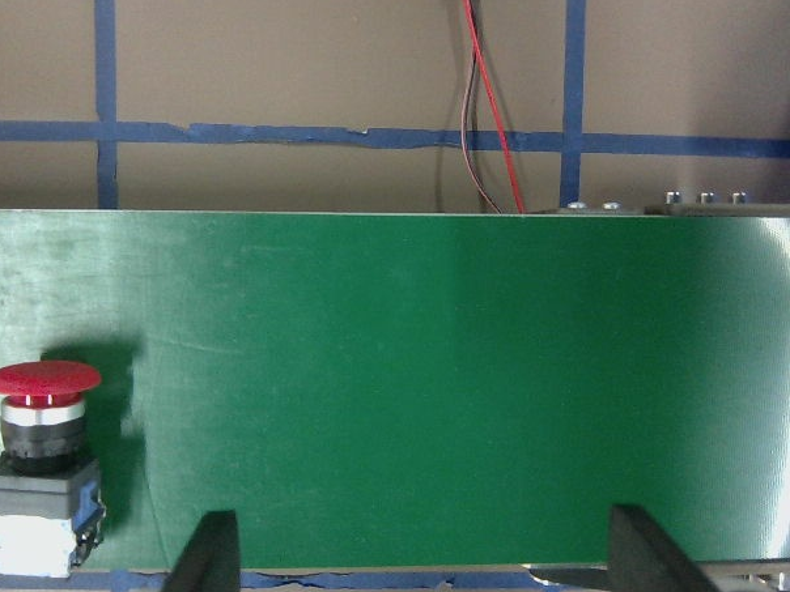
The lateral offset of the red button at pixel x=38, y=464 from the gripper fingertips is 141 millimeters left.
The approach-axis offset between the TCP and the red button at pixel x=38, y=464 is 71 millimeters.
